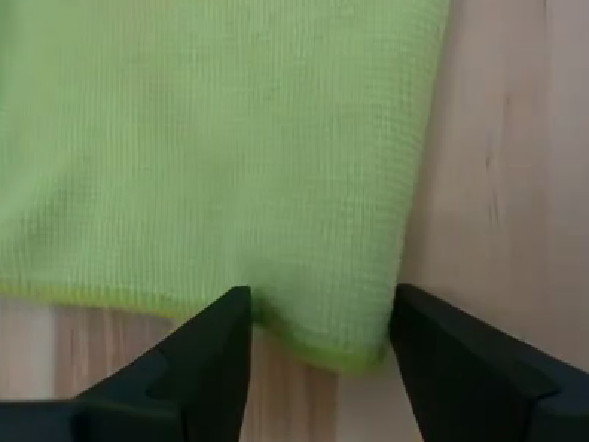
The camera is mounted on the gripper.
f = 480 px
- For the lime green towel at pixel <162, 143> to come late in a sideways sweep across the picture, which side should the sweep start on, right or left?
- Right.
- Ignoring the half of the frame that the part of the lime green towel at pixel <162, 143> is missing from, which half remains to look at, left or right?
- Left.
